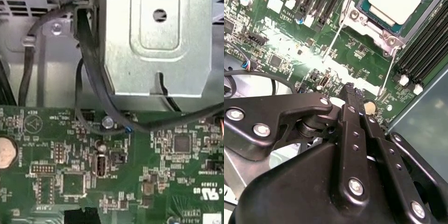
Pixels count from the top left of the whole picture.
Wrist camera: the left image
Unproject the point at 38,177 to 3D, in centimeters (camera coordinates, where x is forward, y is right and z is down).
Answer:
(22.3, -4.9, 4.4)

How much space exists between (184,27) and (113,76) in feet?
0.13

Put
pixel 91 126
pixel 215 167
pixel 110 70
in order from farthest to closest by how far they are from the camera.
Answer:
1. pixel 215 167
2. pixel 91 126
3. pixel 110 70

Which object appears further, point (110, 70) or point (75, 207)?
point (75, 207)

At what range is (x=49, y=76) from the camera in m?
0.23

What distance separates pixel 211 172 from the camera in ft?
0.81

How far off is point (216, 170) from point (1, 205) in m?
0.15

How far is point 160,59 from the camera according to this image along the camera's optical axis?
0.15 meters

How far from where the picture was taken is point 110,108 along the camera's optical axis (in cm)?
16.9

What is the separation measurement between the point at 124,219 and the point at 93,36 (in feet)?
0.43

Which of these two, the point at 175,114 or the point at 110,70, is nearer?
the point at 110,70

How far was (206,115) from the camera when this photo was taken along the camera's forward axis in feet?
0.76

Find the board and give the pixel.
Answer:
(66, 175)

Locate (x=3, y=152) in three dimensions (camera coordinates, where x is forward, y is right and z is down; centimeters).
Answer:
(21.2, -7.0, 2.6)

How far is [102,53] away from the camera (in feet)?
0.50

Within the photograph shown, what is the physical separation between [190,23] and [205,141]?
0.11 metres

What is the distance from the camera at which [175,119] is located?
23.0 centimetres

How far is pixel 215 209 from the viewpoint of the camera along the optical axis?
0.25 meters
